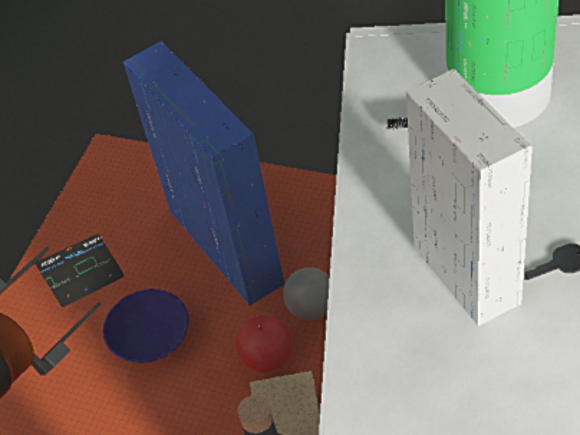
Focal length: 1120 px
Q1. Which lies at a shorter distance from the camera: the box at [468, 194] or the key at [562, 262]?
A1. The box.

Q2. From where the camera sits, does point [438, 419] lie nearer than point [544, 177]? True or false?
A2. True.

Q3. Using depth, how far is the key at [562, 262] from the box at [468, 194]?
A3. Approx. 16.0 centimeters.

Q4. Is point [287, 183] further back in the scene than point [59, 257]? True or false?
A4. True.

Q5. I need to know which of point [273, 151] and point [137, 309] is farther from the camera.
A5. Point [273, 151].

